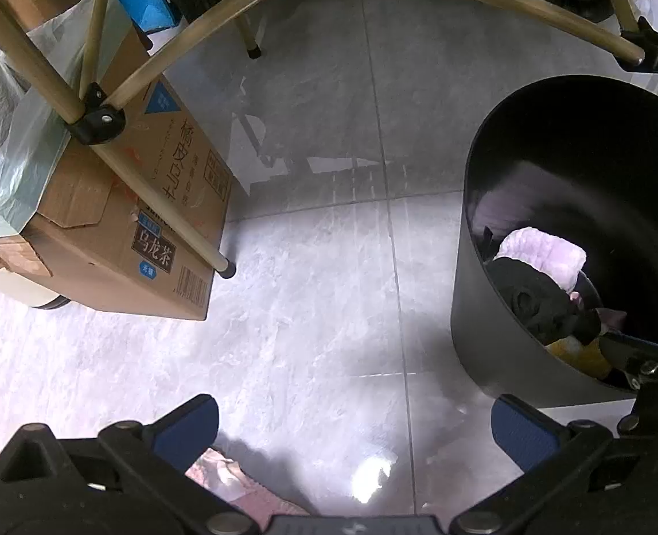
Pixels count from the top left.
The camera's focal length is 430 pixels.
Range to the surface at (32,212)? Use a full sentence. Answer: The surface at (32,212) lies at roughly 25.9 cm from the camera.
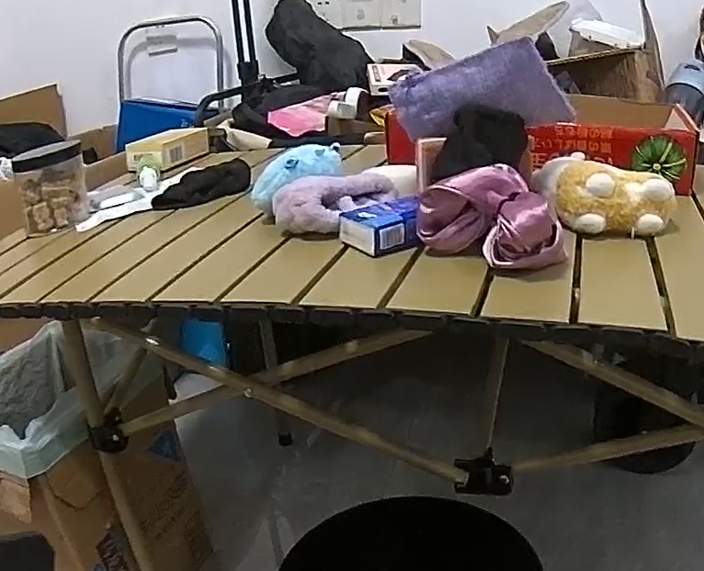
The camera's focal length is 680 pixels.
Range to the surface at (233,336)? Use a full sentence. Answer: The surface at (233,336) lies at roughly 132.9 cm from the camera.
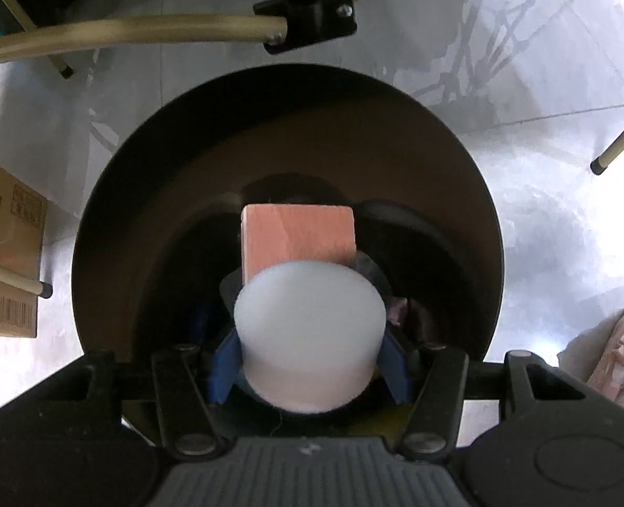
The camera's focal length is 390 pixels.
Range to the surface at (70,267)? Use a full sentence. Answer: The surface at (70,267) lies at roughly 48.4 cm from the camera.
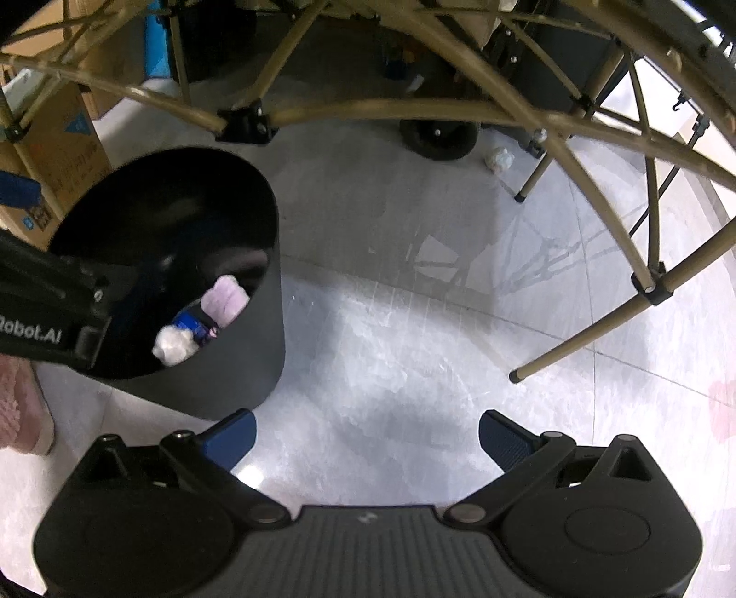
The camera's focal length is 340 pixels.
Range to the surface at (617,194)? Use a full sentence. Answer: The surface at (617,194) lies at roughly 83.5 cm from the camera.
